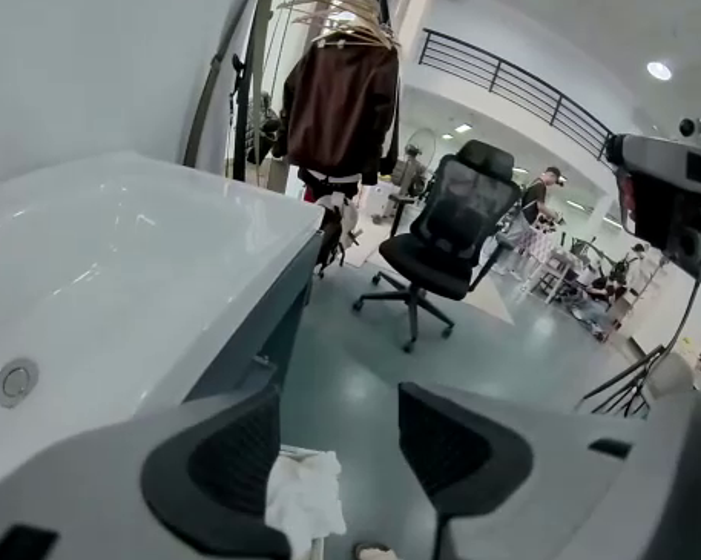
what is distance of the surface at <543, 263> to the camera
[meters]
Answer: 2.555
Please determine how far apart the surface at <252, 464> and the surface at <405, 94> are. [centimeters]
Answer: 572.8
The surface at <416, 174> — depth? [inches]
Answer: 138.8
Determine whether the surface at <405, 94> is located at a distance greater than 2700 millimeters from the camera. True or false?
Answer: true
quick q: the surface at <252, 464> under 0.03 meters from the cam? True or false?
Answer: false
